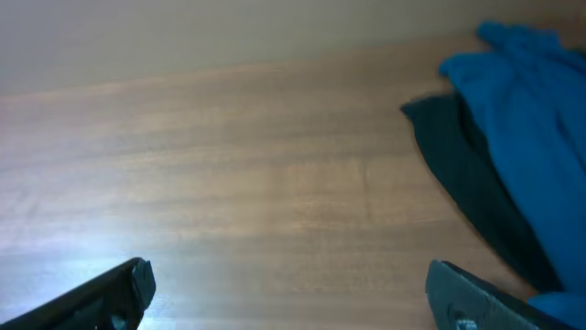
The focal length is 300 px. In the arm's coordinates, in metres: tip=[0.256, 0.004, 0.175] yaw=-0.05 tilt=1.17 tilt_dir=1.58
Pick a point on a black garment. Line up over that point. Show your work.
Black garment: pixel (450, 138)
Where the gripper would land: below the image
Offset right in the image: about 0.171 m
Offset up in the image: about 0.227 m
Image right, in the arm's axes = (cos(yaw), sin(yaw)) = (cos(-0.05), sin(-0.05)) = (0.999, -0.050)
Image up, in the arm's axes = (-sin(yaw), cos(yaw)) = (0.050, 0.999)
Move = offset right * image right + offset up * image up = 0.171 * (0.999, -0.050) + 0.227 * (0.050, 0.999) = (0.182, 0.218) m
Target = tip + move = (0.256, 0.004) + (0.182, 0.218) = (0.438, 0.222) m
Distance to move = sqrt(0.182^2 + 0.218^2) = 0.284 m
Lined up before the move (within 0.02 m)? 0.284 >= 0.02, so no
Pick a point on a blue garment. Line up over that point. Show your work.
Blue garment: pixel (519, 82)
Where the gripper would land: below the image
Offset right in the image: about 0.283 m
Offset up in the image: about 0.309 m
Image right, in the arm's axes = (cos(yaw), sin(yaw)) = (cos(-0.05), sin(-0.05)) = (0.999, -0.050)
Image up, in the arm's axes = (-sin(yaw), cos(yaw)) = (0.050, 0.999)
Move = offset right * image right + offset up * image up = 0.283 * (0.999, -0.050) + 0.309 * (0.050, 0.999) = (0.298, 0.295) m
Target = tip + move = (0.256, 0.004) + (0.298, 0.295) = (0.554, 0.299) m
Distance to move = sqrt(0.298^2 + 0.295^2) = 0.419 m
Lined up before the move (within 0.02 m)? 0.419 >= 0.02, so no
